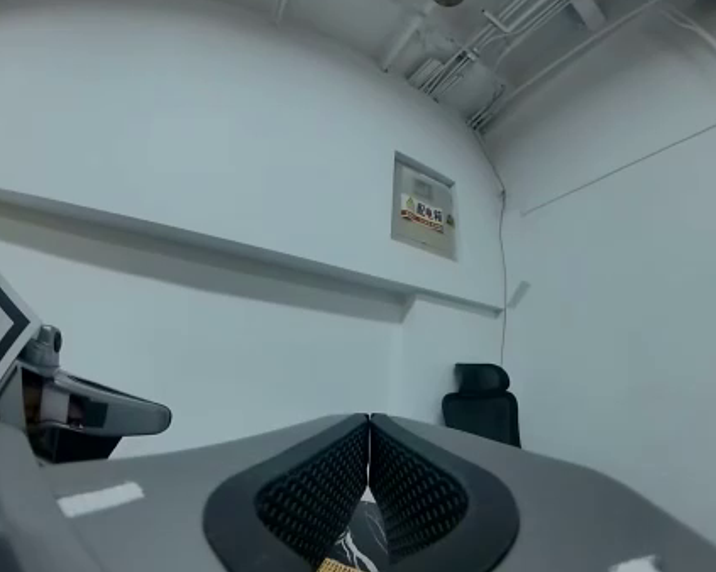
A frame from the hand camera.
1. Depth of point <476, 224> from the viewer in m? A rough figure will do.
1.4 metres
2. Find the depth of point <483, 161>. Answer in m. A rough figure will do.
1.7 metres
3. Straight-line distance, point <483, 161> to point <412, 68> in m? A rough figure will do.
0.9 metres
4. How far from point <215, 405> is point <476, 224> in m? A rough figure will do.
1.6 metres
5. Please report the distance between the lens and point <400, 132>. Answer in m. A rough figure will do.
1.3 metres
6. Could you figure out which of point <215, 405> and point <594, 207> is farther away?
point <594, 207>
